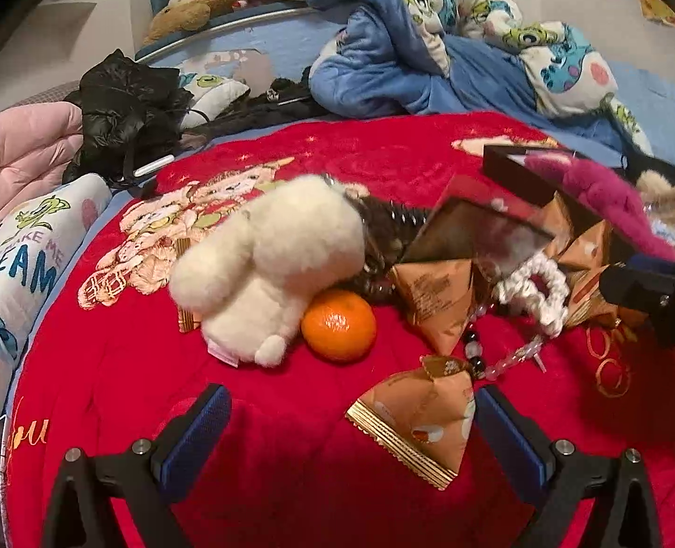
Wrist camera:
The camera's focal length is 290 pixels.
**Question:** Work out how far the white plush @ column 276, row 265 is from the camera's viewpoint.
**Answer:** 0.120 m

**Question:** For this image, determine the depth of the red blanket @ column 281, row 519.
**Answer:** 0.087 m

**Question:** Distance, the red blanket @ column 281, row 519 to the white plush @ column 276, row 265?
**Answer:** 0.111 m

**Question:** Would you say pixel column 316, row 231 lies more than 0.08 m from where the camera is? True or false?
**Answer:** True

